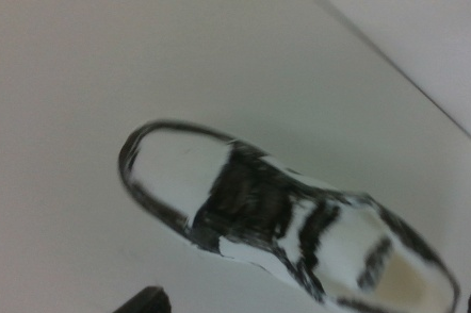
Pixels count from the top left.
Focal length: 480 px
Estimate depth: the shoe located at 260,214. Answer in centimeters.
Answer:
Approximately 19.5 centimeters.
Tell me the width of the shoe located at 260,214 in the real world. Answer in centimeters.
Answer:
Just about 4.3 centimeters.
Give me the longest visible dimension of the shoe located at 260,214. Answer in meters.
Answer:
Around 0.158 meters long.
